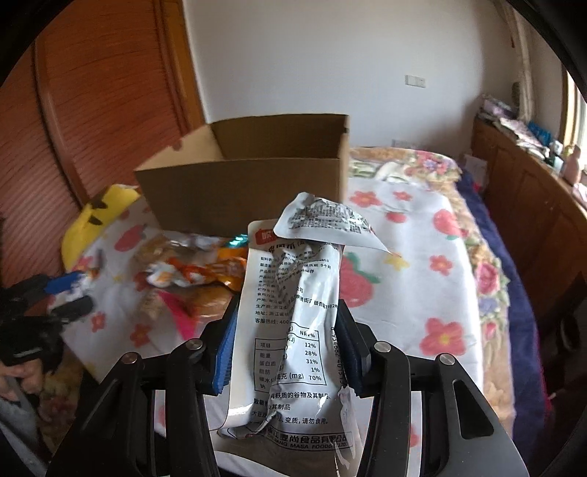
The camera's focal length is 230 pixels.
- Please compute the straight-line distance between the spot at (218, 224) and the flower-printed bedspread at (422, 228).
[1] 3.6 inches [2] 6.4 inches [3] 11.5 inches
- 3
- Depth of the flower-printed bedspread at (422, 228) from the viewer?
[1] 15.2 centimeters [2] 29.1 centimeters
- 2
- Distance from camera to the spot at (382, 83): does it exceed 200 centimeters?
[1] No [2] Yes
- 1
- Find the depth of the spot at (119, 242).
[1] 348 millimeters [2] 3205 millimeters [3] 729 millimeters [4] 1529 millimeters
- 1
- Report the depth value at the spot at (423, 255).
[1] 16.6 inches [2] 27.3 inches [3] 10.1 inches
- 3
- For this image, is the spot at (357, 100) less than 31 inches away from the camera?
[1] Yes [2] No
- 2
